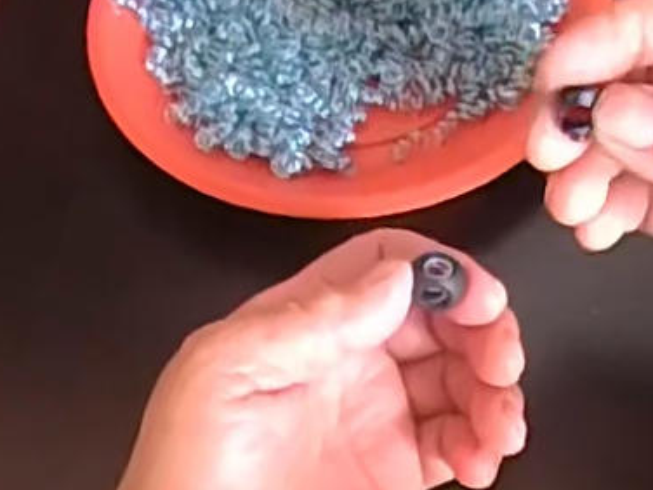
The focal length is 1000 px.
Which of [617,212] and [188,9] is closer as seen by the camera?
[617,212]

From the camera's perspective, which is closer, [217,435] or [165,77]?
[217,435]

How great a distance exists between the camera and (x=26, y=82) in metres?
0.402

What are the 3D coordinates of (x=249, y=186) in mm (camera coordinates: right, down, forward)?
(-28, -21, 359)

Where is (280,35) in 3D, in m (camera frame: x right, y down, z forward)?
(-0.017, -0.080, 0.383)

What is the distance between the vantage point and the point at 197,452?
0.808 feet

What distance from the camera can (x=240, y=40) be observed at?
0.386 m

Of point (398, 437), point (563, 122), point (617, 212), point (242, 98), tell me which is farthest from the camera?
point (242, 98)

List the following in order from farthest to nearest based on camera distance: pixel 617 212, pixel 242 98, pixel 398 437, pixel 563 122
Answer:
pixel 242 98, pixel 398 437, pixel 617 212, pixel 563 122

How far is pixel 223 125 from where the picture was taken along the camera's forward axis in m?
0.370

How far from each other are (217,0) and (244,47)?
0.024m

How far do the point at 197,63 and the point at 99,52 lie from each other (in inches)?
1.45

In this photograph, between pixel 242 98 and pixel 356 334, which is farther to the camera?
pixel 242 98

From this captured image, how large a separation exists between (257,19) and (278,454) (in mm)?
193

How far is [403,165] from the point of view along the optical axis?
1.220 ft

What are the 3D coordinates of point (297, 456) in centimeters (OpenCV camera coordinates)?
(-0.7, 5.5, 26.3)

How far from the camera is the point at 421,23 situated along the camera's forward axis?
38.0 cm

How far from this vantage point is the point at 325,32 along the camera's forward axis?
0.380 metres

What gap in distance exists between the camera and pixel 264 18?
38.6 cm

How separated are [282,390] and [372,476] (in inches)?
1.96

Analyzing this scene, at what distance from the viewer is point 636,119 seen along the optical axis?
0.745ft

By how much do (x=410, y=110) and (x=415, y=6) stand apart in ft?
0.131

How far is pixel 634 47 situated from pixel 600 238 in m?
0.052
